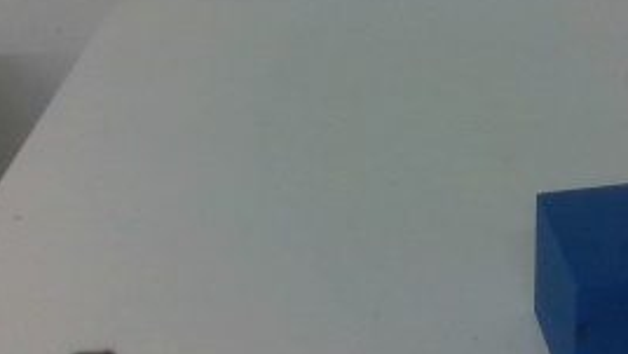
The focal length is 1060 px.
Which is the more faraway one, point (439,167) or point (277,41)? point (277,41)
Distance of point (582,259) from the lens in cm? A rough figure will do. 31
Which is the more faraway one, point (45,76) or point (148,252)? point (45,76)
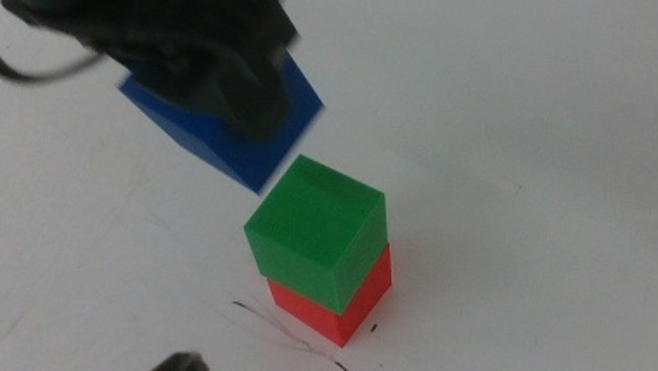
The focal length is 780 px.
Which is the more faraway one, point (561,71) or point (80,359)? point (561,71)
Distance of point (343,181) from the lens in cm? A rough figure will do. 39
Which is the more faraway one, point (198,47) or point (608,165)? point (608,165)
